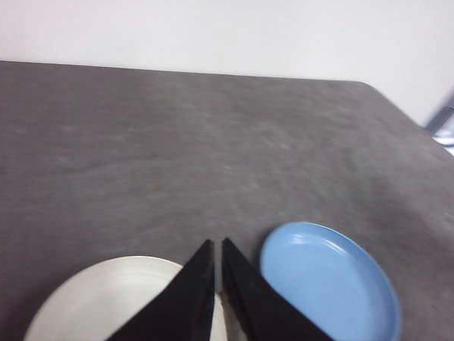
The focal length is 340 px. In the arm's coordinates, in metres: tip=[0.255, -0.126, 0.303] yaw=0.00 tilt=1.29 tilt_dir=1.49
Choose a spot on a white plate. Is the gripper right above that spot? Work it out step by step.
White plate: pixel (100, 306)
Going straight down, the gripper lands: below the picture
Error right in the picture ≈ -0.057 m
Error up in the picture ≈ 0.125 m
Picture right, in the arm's axes = (cos(yaw), sin(yaw)) = (cos(0.00), sin(0.00)) = (1.000, 0.000)
Picture up, in the arm's axes = (-sin(yaw), cos(yaw)) = (0.000, 1.000)
Move = error right * picture right + error up * picture up = -0.057 * (1.000, 0.000) + 0.125 * (0.000, 1.000) = (-0.057, 0.125) m
Goal = tip + move = (0.255, -0.126) + (-0.057, 0.125) = (0.198, -0.001) m
Distance to move = sqrt((-0.057)^2 + 0.125^2) = 0.137 m
Lined up (within 0.02 m)? 0.137 >= 0.02, so no
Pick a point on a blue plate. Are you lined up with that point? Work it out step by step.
Blue plate: pixel (333, 284)
Going straight down, the gripper lands: below the picture
Error right in the picture ≈ 0.243 m
Error up in the picture ≈ 0.208 m
Picture right, in the arm's axes = (cos(yaw), sin(yaw)) = (cos(0.00), sin(0.00)) = (1.000, 0.000)
Picture up, in the arm's axes = (-sin(yaw), cos(yaw)) = (0.000, 1.000)
Move = error right * picture right + error up * picture up = 0.243 * (1.000, 0.000) + 0.208 * (0.000, 1.000) = (0.243, 0.208) m
Goal = tip + move = (0.255, -0.126) + (0.243, 0.208) = (0.498, 0.082) m
Distance to move = sqrt(0.243^2 + 0.208^2) = 0.320 m
Lined up (within 0.02 m)? 0.320 >= 0.02, so no
